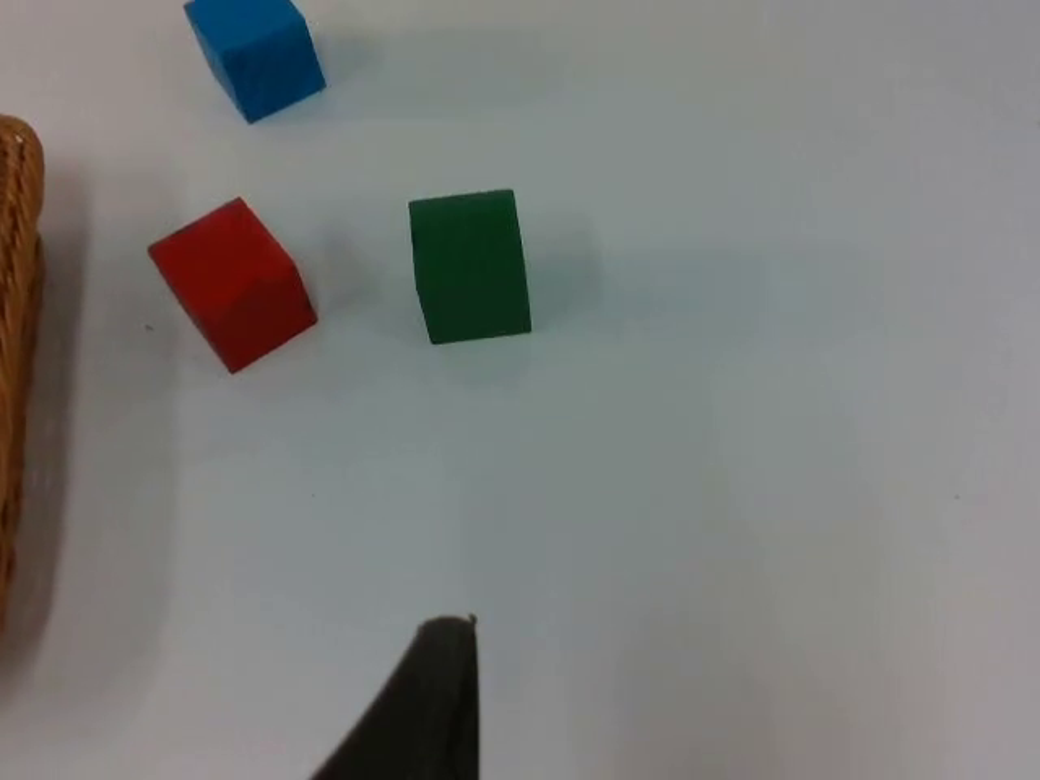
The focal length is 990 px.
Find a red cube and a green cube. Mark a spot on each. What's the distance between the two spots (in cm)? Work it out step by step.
Red cube: pixel (233, 277), depth ~ 44.1 cm
Green cube: pixel (467, 247), depth ~ 43.7 cm
Gap in the image plane ~ 10.4 cm
Depth gap = 44.1 - 43.7 = 0.4 cm
Straight-line distance = sqrt(gap in the image plane**2 + depth gap**2) = sqrt(10.4**2 + 0.4**2) = 10.4 cm
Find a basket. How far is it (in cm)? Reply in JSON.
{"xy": [30, 153], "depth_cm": 46.4}
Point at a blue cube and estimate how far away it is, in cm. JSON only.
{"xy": [257, 47], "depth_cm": 51.8}
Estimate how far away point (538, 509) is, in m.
0.433
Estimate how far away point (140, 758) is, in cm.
39.2
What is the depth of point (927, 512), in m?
0.423
